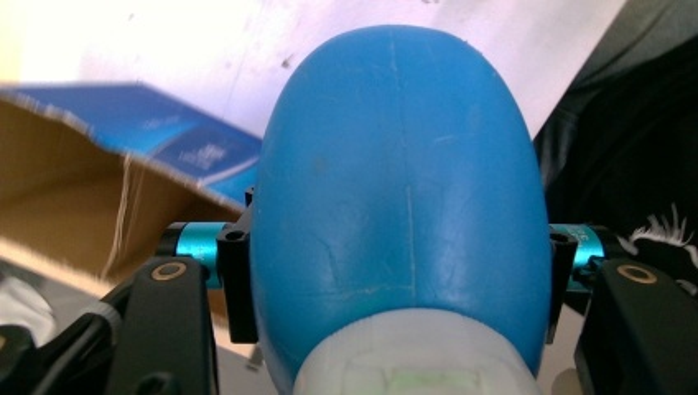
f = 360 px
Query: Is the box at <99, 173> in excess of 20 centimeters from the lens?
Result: Yes.
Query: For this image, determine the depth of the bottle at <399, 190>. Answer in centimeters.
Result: 6.9 centimeters or so.
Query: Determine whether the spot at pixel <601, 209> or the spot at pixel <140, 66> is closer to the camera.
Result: The spot at pixel <140, 66>, by the look of it.
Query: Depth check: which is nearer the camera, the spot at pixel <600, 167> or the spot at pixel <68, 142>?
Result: The spot at pixel <68, 142> is closest.
